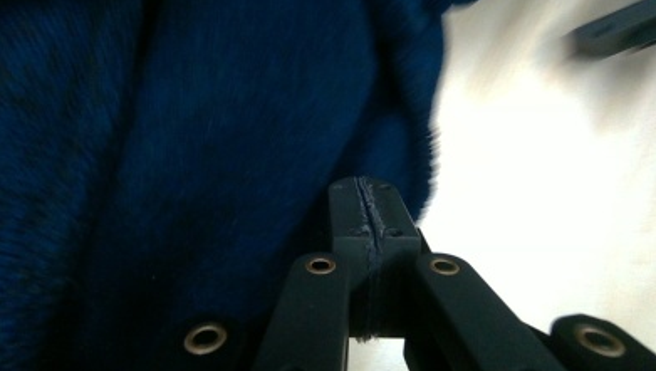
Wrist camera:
Where in the image do you see a blue knit, and how far from the camera (in mm)? (x=180, y=135), 100 millimeters
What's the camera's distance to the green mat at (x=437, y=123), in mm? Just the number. Not visible.
